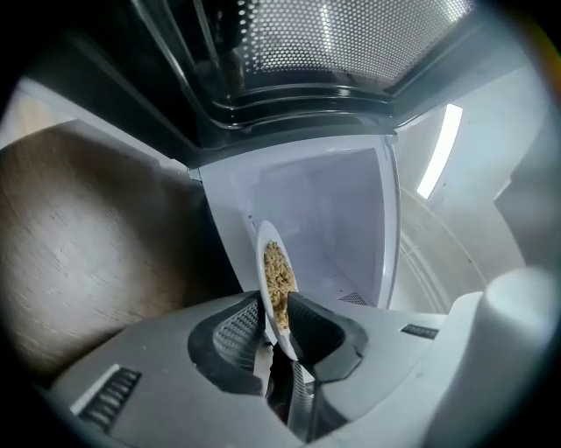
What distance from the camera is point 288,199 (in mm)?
394

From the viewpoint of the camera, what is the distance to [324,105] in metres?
0.072

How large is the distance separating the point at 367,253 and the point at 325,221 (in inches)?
7.29

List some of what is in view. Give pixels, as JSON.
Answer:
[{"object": "plate", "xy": [264, 255]}]

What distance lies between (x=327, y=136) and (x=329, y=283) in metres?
0.309

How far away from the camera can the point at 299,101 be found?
0.223ft

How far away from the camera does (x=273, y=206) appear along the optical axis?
0.395 metres

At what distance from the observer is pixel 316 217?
0.406 metres

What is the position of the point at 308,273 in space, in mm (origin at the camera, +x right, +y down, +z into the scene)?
(81, 143, 353)

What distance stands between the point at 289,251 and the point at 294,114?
15.04 inches

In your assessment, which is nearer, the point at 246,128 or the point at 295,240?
the point at 246,128

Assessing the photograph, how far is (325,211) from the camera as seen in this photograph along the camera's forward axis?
14.42 inches

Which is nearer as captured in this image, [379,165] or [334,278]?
[379,165]

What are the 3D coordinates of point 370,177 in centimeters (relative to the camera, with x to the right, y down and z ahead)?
(12.2, -6.2, 15.5)

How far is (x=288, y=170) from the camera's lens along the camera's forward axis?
0.333m

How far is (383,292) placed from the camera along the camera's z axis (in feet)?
0.597

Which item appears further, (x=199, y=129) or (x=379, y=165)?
(x=379, y=165)

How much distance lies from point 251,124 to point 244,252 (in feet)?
0.375
